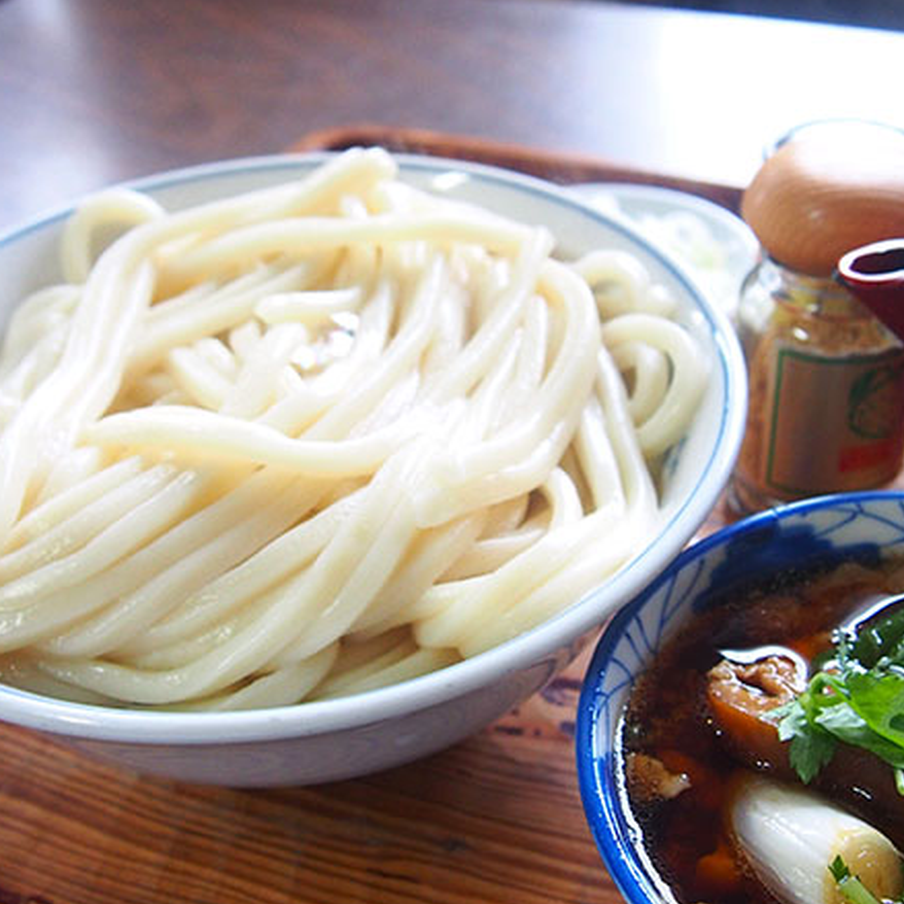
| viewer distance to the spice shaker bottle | 39.3 centimeters |
